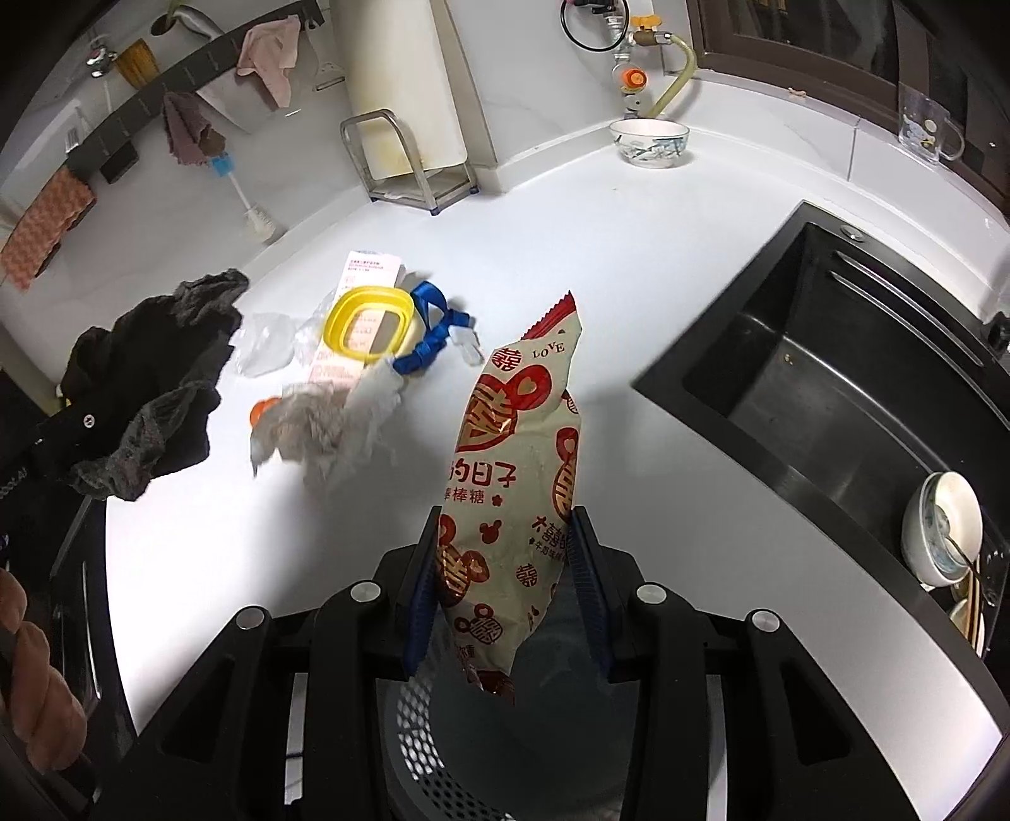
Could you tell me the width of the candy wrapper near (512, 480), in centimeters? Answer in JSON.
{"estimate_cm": 3.6}
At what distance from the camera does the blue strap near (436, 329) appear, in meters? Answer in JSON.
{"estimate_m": 0.305}
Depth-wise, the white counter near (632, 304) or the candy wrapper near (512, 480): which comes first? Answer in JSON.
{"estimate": "candy wrapper"}
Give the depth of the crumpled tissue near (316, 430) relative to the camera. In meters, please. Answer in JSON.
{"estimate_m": 0.239}
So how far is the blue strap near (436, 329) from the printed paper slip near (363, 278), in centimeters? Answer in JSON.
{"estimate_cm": 9.4}
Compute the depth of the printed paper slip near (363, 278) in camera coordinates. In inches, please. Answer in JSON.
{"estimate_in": 12.6}
